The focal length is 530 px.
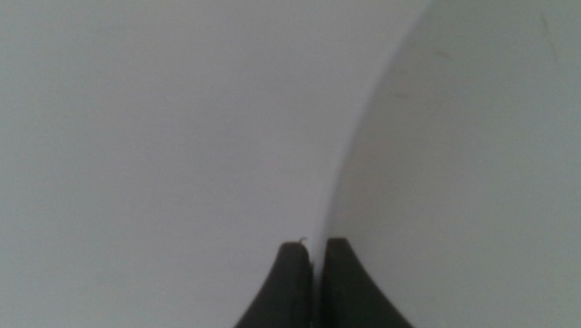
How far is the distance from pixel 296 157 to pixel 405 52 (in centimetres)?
8.1

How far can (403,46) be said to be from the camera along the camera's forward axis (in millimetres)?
131

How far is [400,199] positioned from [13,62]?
13.3 centimetres

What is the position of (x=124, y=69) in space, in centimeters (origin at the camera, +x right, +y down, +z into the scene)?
(-5.7, -3.2, 18.2)

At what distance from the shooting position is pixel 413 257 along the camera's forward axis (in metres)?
0.135

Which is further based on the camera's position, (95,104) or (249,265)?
(249,265)

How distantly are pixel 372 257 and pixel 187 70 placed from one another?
0.096 metres

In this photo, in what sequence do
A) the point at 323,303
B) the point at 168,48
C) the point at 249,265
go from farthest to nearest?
the point at 249,265 → the point at 168,48 → the point at 323,303

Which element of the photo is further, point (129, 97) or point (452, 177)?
point (129, 97)

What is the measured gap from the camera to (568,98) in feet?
0.440

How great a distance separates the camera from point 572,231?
0.141m

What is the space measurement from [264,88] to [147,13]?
0.047m

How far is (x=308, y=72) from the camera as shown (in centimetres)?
19.3

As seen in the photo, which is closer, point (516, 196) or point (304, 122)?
point (516, 196)

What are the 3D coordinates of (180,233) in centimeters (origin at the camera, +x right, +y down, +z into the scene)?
(-4.1, 2.6, 20.0)

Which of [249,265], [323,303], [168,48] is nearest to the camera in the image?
[323,303]

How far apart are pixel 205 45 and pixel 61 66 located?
48 mm

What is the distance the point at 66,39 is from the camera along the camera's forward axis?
0.177 m

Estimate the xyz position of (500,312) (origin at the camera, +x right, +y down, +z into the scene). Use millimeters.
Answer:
(56, 40, 143)

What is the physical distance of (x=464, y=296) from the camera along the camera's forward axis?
0.140m

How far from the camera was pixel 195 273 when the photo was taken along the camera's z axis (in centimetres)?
20.5

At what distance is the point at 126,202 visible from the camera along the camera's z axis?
19.4 centimetres
